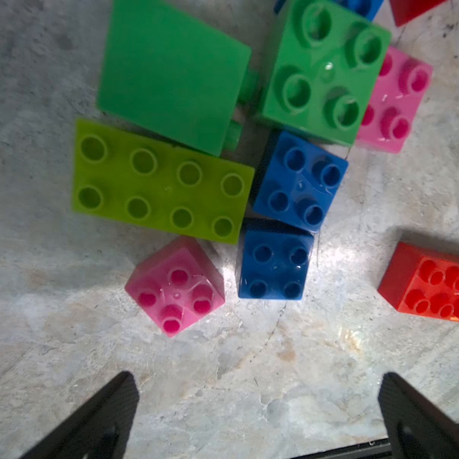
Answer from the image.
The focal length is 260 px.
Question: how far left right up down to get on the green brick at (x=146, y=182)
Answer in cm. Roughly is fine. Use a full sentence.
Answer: Pointing the fingers straight at the green brick at (x=146, y=182) calls for a shift of 4 cm to the left and 6 cm up.

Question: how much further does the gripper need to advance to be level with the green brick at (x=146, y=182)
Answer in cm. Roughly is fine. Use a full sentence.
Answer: Counting only the direction the gripper points, the green brick at (x=146, y=182) is ahead of the jaw tips by 3 cm.

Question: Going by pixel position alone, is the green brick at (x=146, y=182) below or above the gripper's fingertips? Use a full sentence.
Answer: In the picture, the green brick at (x=146, y=182) is above the gripper's fingertips.

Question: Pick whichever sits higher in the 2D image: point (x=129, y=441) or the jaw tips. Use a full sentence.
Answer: In the 2D image, the jaw tips appear higher than point (x=129, y=441).

